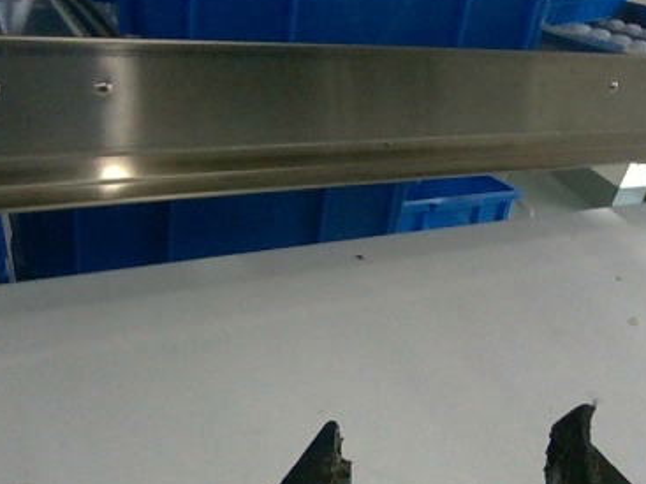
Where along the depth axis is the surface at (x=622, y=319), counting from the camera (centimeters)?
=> 56.1
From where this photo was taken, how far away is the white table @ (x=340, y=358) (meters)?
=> 0.475
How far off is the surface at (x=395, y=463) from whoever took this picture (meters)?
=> 0.405
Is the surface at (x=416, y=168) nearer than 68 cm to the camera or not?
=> Yes.
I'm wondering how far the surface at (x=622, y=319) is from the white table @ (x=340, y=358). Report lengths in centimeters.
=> 25.2
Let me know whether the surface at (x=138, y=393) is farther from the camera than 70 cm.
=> No.
